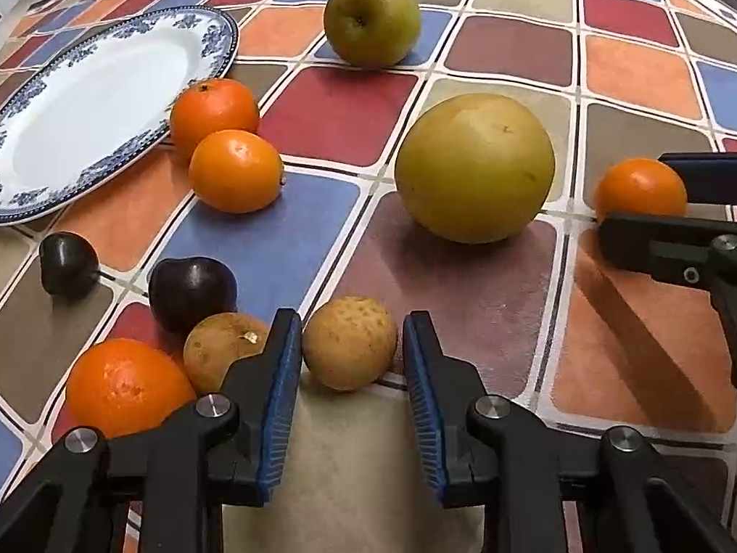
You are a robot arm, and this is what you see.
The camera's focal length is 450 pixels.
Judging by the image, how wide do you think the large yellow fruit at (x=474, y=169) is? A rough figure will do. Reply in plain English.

Just about 5 cm.

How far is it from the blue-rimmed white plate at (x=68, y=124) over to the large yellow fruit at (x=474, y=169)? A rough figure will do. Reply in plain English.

Somewhere around 26 cm.

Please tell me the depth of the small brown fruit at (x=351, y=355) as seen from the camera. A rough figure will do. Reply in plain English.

About 11 cm from the camera.

